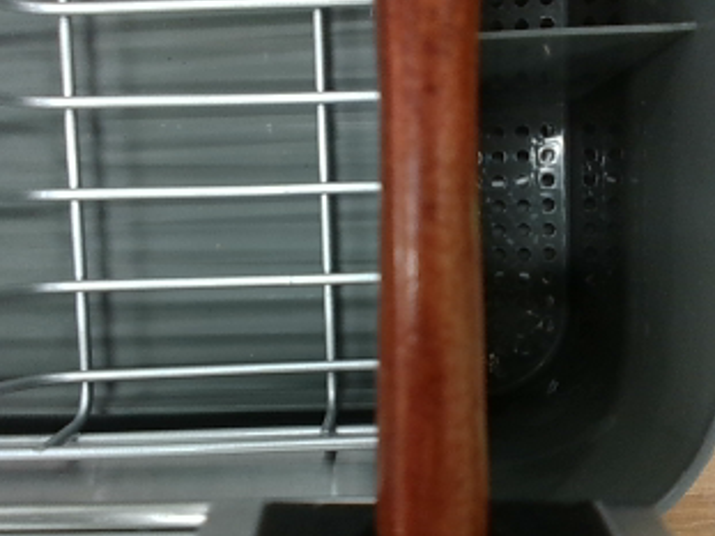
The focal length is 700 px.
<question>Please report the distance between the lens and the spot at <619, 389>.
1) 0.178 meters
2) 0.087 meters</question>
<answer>1)</answer>
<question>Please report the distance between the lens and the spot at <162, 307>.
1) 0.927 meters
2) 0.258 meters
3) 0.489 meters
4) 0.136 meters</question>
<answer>2)</answer>
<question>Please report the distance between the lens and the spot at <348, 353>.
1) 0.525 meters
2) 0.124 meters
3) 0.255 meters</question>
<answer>3)</answer>
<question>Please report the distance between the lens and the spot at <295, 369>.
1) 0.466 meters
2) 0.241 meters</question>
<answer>2)</answer>
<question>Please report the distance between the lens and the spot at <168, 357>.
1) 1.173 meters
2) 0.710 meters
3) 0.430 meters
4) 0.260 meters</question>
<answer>4)</answer>
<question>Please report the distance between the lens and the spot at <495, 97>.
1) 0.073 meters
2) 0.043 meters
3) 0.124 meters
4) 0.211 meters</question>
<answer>4)</answer>
